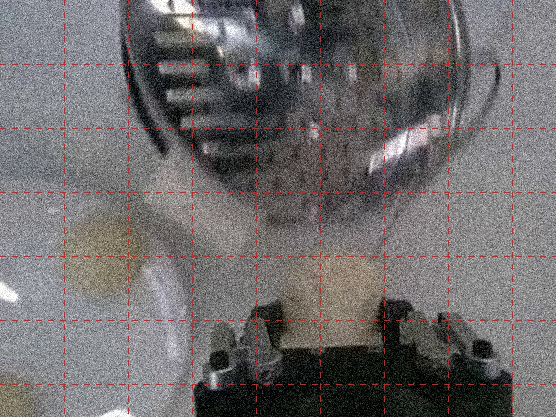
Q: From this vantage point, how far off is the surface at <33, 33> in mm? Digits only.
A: 433
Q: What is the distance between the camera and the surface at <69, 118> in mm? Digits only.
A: 443
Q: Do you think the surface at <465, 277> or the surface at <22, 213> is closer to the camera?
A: surface at <22, 213>
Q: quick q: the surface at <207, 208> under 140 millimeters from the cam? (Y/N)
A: N
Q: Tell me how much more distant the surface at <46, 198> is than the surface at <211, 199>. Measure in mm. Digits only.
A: 121
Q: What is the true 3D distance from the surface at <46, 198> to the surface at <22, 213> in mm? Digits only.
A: 26
